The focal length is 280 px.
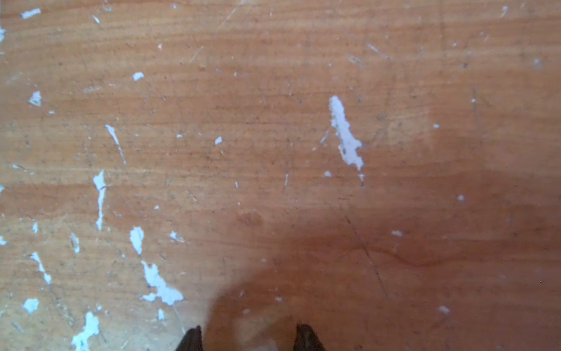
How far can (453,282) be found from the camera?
10.1 cm

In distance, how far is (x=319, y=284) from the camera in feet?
0.332

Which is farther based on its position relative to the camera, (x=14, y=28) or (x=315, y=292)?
(x=14, y=28)

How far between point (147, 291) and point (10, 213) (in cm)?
7.2

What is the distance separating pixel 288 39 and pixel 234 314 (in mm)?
105

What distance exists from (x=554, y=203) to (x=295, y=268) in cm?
9.0

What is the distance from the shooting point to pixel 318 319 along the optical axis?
99 mm

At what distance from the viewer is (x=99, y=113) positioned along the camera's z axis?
0.375 feet

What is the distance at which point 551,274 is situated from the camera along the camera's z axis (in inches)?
3.99

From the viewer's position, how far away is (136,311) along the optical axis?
0.328ft

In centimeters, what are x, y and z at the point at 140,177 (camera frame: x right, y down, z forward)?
(-5.9, 0.1, 10.9)

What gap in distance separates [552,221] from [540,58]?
0.056 metres

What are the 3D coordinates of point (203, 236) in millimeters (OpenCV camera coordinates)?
(-31, 23, 105)

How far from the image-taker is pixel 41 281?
10.2cm

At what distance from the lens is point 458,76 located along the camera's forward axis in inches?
4.48

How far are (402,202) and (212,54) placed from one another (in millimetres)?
94

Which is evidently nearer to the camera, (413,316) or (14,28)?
(413,316)

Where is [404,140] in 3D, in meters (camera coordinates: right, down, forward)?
(0.045, -0.012, 0.110)

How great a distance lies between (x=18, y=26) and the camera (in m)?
0.123

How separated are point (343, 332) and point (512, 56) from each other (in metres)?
0.114
